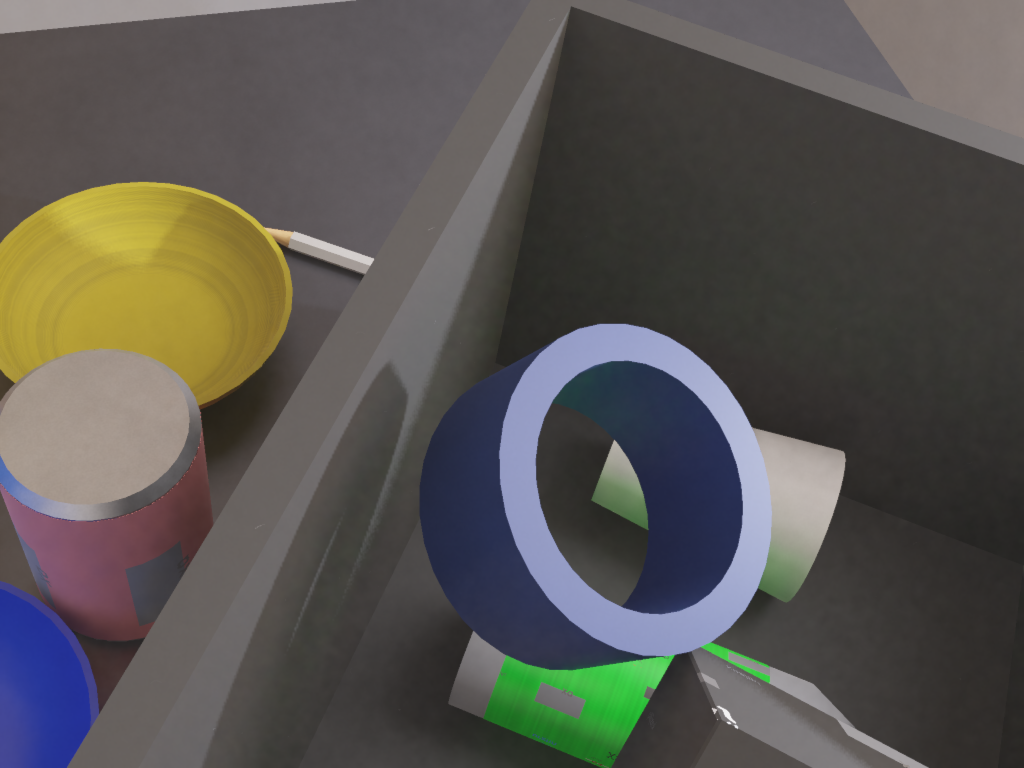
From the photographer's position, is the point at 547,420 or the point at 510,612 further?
the point at 547,420

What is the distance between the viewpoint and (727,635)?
0.551 metres

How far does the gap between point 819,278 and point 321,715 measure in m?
0.267

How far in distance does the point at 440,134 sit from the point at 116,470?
13.44 inches

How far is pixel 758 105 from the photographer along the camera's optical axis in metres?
0.450

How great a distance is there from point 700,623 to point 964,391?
21.8 centimetres

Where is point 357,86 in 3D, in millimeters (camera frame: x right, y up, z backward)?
(-90, 174, -728)

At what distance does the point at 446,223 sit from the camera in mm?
377

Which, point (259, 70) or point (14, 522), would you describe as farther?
point (259, 70)

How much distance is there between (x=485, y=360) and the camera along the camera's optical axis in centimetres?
58.2

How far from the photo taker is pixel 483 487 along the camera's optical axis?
1.140 feet

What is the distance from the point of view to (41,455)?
0.436 metres

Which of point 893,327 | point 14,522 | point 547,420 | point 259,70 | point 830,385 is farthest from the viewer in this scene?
point 259,70

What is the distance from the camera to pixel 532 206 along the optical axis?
0.529 m

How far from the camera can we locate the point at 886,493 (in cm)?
59.0

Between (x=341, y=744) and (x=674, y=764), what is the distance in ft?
0.688

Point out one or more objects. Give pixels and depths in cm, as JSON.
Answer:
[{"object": "bowl", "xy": [145, 284], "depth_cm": 61.8}]

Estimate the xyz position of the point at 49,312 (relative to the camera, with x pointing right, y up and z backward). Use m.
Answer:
(-0.221, 0.034, -0.595)
